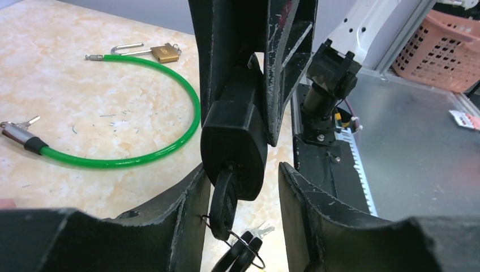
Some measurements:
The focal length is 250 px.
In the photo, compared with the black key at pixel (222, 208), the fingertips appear higher.
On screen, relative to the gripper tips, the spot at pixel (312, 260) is lower.
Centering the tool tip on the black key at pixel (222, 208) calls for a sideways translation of 0.9 centimetres to the left.
